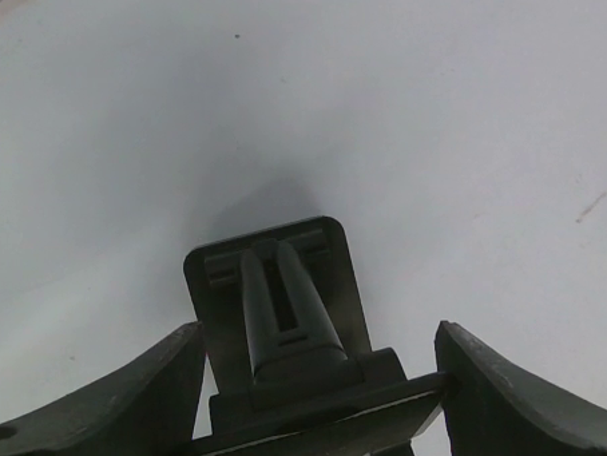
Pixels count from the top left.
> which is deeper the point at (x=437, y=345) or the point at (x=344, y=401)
I'd go with the point at (x=437, y=345).
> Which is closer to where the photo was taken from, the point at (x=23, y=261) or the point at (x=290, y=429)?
The nearer one is the point at (x=290, y=429).
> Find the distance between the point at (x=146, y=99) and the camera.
That's 23.7 centimetres.
